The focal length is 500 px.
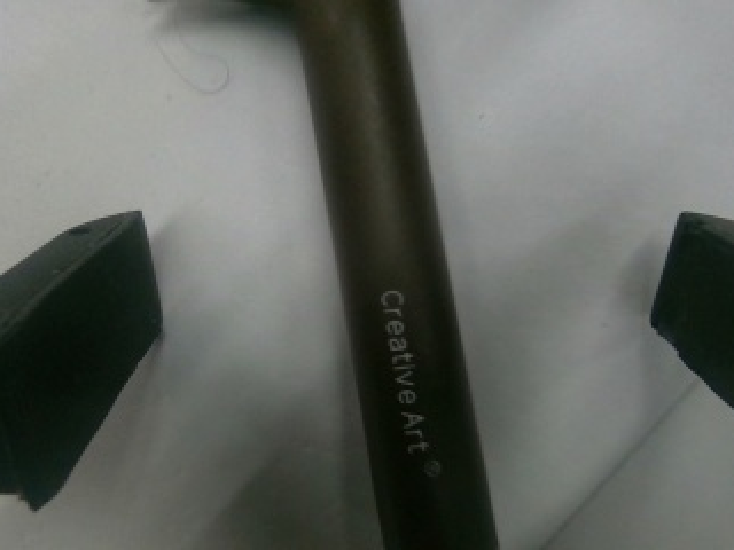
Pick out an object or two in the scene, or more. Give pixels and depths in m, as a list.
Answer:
- dark brown round handle (393, 285): 0.078 m
- white table (597, 127): 0.097 m

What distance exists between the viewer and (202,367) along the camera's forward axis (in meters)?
0.093

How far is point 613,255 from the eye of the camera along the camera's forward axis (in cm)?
9.7

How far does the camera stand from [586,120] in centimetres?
9.7

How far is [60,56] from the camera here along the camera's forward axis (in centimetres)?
9.3

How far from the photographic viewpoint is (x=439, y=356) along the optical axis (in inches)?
3.04

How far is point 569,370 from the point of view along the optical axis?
9.6 centimetres

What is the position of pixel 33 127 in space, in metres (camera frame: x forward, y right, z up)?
(0.092, -0.062, 0.027)

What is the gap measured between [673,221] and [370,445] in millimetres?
73

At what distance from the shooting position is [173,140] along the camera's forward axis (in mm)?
93

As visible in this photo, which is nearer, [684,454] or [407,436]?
[407,436]

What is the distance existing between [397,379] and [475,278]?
0.096ft

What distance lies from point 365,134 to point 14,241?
6.8 centimetres

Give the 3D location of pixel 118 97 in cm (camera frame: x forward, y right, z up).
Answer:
(9.3, -4.6, 3.3)

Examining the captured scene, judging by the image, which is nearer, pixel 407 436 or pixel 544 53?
pixel 407 436

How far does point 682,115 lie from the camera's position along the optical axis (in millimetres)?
97
